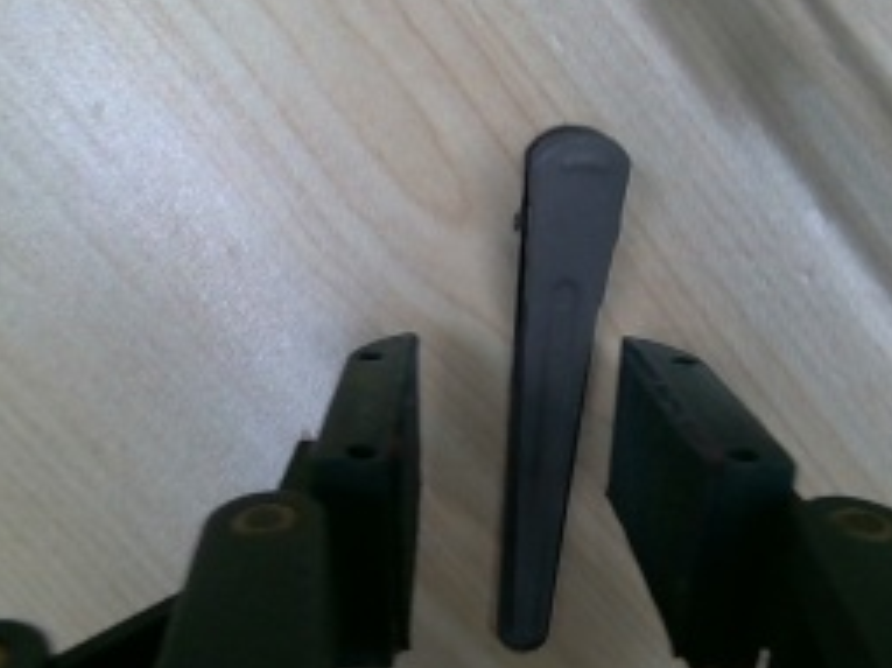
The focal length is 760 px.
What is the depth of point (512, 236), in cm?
10.9
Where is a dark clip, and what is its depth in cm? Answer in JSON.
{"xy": [568, 222], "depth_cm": 9.9}
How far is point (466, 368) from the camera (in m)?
0.113
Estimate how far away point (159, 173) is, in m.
0.109
